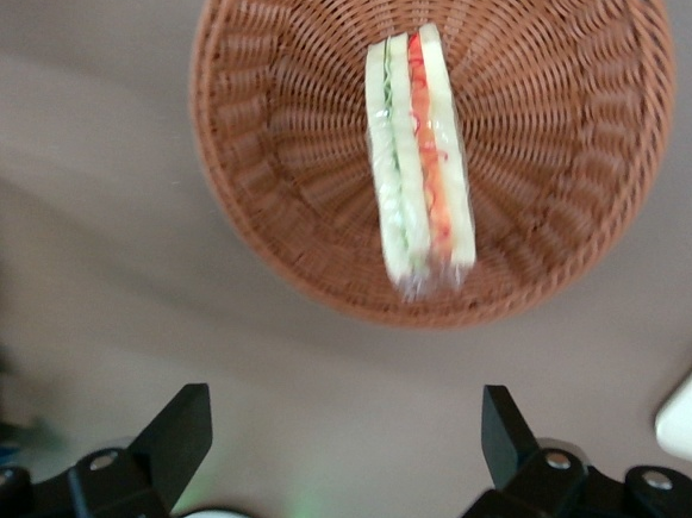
> You're trying to reach the round reddish-brown wicker basket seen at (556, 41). Move left or right?
right
> How far forward must the end effector still travel before its fingertips draw even with the round reddish-brown wicker basket, in cm?
15.9 cm
